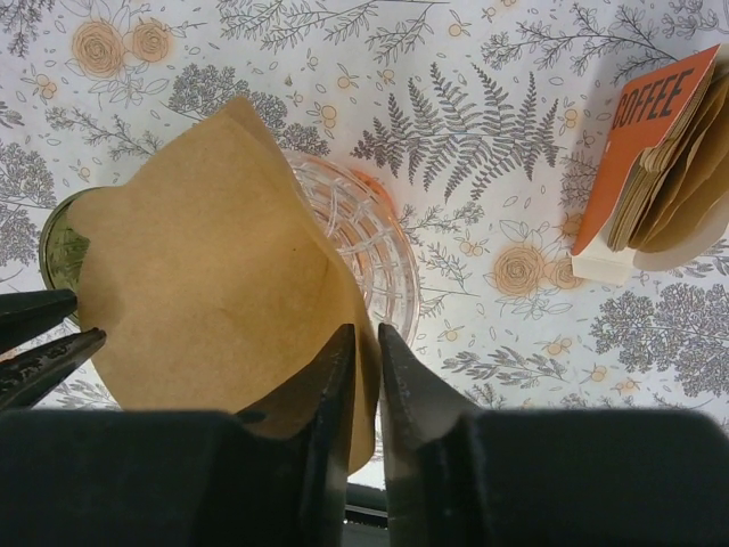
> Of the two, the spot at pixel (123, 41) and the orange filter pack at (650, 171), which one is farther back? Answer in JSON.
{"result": "spot at pixel (123, 41)"}
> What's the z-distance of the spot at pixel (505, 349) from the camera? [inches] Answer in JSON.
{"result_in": 15}
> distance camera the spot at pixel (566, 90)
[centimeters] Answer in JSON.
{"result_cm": 33}
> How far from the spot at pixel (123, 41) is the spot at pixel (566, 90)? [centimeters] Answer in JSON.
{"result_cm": 33}
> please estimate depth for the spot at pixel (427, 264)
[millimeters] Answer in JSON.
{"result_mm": 367}
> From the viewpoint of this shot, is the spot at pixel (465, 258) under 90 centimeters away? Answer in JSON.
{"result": true}
